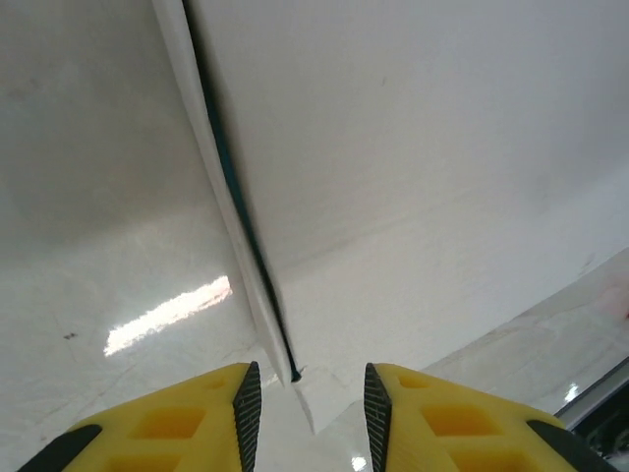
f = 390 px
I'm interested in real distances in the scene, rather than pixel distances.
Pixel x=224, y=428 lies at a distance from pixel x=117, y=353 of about 8 centimeters.
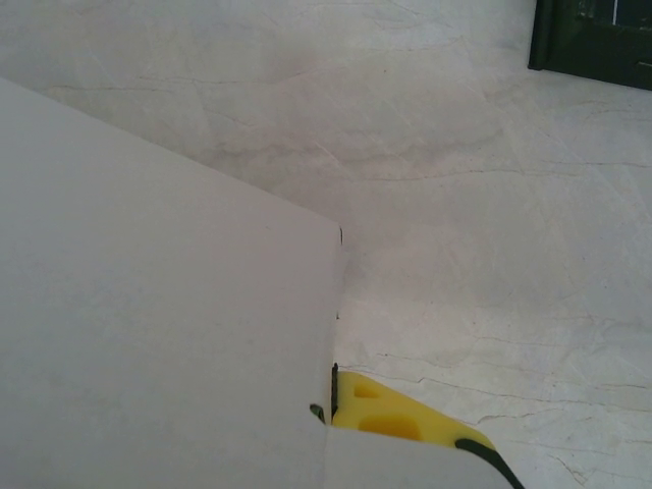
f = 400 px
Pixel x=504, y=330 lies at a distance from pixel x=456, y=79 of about 14 centimeters.
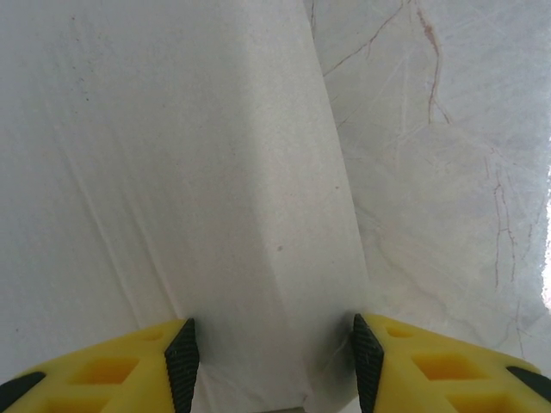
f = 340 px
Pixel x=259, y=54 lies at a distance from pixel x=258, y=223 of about 5 centimeters.
